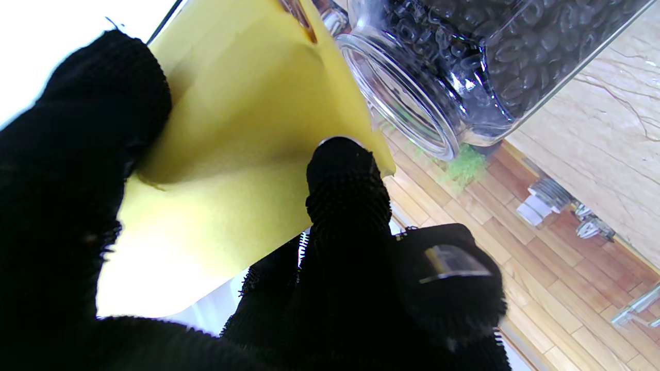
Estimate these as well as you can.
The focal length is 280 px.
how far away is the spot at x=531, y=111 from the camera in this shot 12.6 cm.
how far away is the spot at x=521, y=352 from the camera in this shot 48.1 cm.
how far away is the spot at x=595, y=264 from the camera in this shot 46.7 cm.
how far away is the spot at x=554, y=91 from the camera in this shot 12.4 cm.
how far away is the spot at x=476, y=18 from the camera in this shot 10.8 cm.
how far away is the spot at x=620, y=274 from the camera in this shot 45.3 cm.
